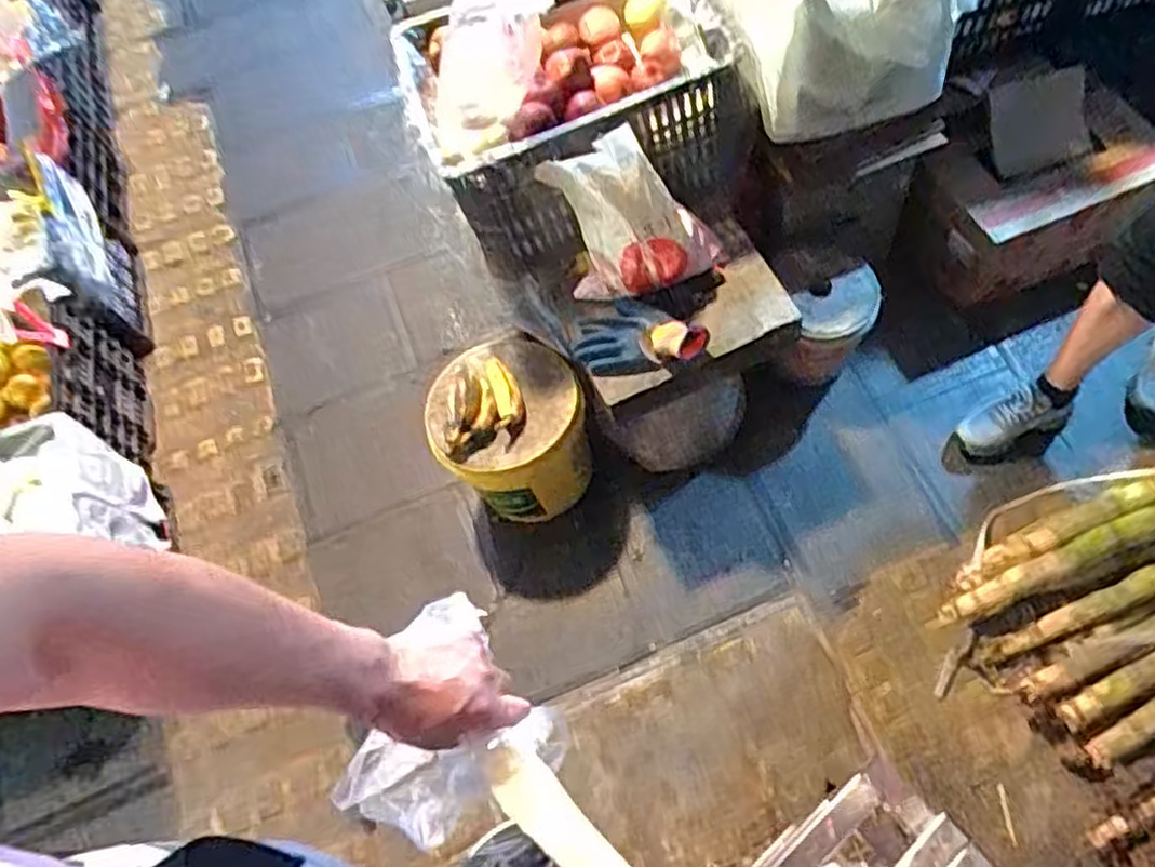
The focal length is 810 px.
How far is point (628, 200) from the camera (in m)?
1.204
